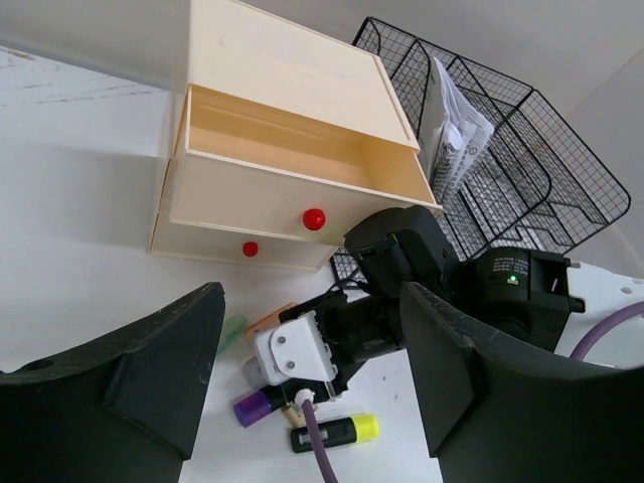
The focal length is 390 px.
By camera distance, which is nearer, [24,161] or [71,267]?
[71,267]

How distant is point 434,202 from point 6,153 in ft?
1.58

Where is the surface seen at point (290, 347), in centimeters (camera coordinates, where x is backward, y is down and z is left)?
(-29.7, 7.6, 2.6)

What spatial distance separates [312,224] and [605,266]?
76.7cm

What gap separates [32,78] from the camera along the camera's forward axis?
0.53 meters

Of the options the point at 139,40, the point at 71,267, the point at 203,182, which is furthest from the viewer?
the point at 139,40

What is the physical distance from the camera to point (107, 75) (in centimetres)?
59.6

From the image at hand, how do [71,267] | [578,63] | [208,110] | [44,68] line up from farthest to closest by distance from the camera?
1. [578,63]
2. [44,68]
3. [71,267]
4. [208,110]

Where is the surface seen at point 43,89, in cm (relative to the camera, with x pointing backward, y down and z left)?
(-52.9, -21.5, 38.2)

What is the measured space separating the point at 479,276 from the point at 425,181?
11.2 cm

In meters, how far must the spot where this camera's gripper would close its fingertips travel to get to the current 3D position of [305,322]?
0.16

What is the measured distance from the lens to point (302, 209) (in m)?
0.33

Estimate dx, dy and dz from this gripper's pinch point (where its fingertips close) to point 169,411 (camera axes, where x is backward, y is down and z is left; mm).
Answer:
(51, 25, 33)

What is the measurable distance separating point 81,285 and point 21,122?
24.3cm

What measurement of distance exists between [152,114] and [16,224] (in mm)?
262

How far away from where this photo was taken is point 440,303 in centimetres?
11.7

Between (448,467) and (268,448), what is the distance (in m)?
0.35

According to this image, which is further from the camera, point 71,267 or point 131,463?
point 71,267

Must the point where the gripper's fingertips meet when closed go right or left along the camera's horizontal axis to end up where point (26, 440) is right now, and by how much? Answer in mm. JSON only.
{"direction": "left", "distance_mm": 37}

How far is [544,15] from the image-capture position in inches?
27.21

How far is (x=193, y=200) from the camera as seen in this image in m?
0.30

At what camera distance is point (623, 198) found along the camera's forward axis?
2.592 feet

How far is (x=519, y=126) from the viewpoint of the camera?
0.88m

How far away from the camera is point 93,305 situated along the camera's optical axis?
40.1 cm

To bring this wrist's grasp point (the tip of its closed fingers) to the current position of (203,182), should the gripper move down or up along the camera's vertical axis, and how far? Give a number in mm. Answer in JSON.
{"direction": "up", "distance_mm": 63}

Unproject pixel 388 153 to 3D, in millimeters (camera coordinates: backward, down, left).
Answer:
(-423, -101, -69)

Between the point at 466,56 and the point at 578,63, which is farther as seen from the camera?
the point at 578,63
